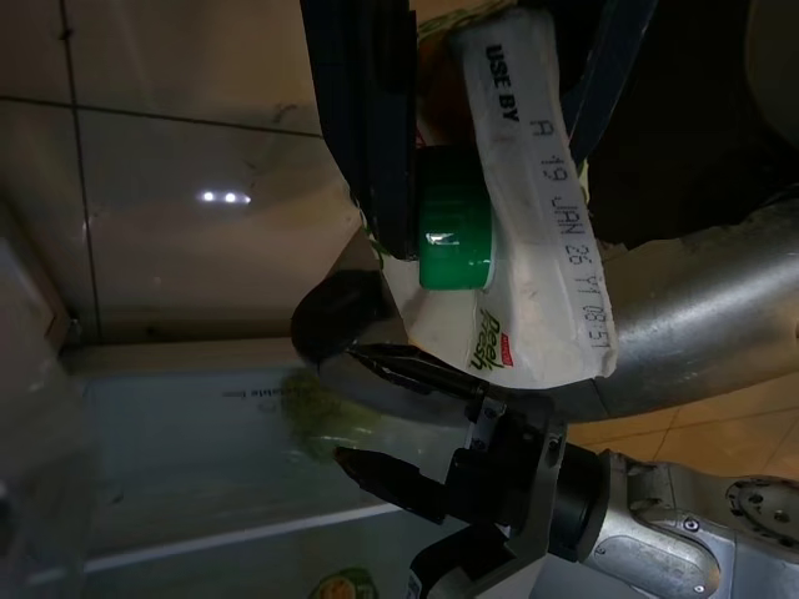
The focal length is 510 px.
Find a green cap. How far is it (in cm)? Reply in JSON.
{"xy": [452, 237], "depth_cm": 8.3}
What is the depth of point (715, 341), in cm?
23.4
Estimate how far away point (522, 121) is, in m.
0.067
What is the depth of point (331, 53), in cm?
6.6
